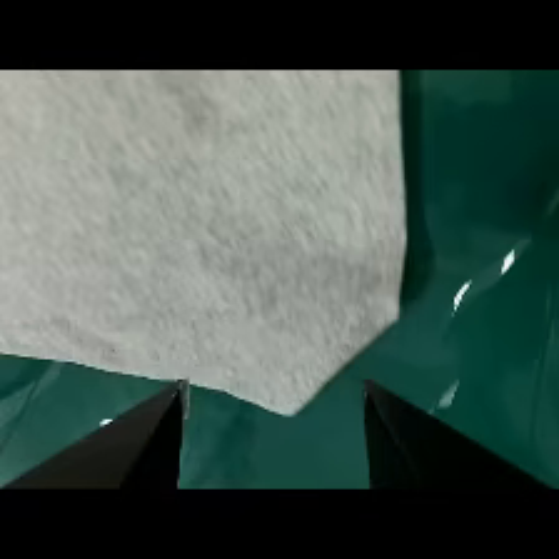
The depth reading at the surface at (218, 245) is 9.4 inches.
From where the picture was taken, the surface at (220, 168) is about 8.7 inches away.
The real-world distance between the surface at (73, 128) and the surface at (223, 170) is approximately 2.7 inches.
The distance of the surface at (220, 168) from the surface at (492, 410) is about 5.7 inches.
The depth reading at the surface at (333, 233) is 8.5 inches.
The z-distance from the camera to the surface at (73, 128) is 9.3 inches.
